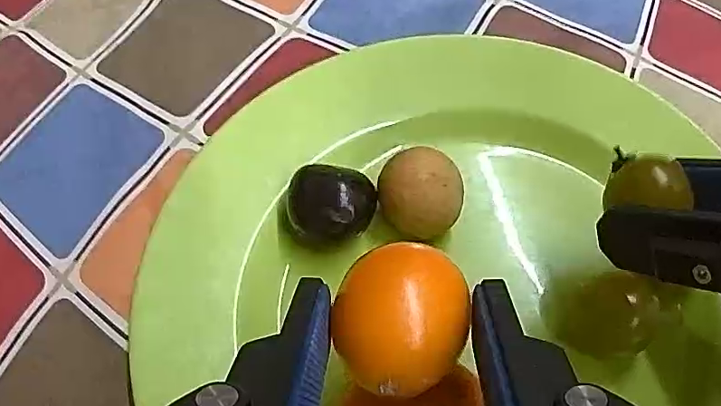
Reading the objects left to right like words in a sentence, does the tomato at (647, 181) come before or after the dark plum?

after

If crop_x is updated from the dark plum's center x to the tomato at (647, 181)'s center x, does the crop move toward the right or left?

right

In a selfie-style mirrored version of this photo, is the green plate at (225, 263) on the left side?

no

